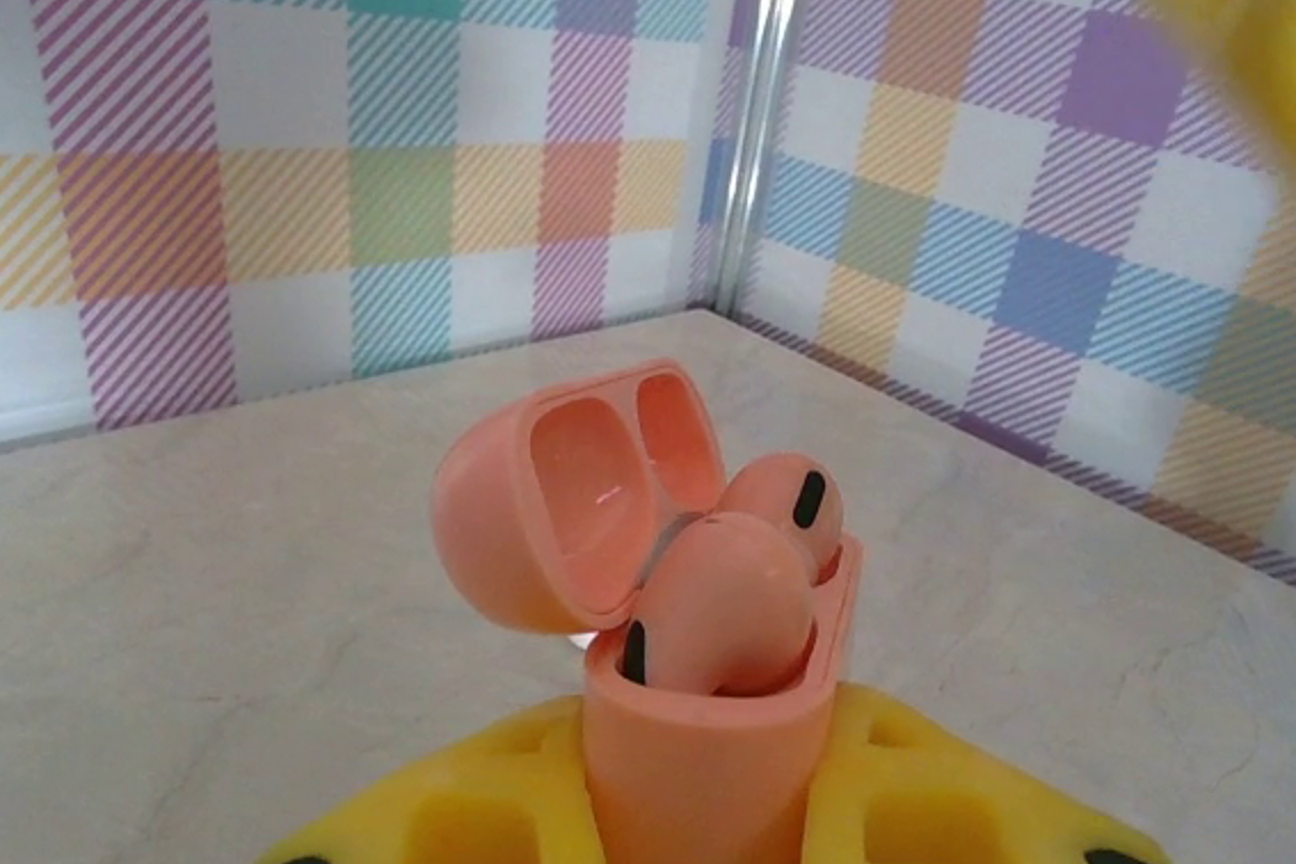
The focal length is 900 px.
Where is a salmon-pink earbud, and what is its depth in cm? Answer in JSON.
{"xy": [721, 613], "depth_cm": 7.0}
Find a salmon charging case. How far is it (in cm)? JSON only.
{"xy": [579, 481], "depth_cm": 8.6}
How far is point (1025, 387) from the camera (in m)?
0.81
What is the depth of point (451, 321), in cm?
74.5
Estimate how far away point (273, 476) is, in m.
0.54
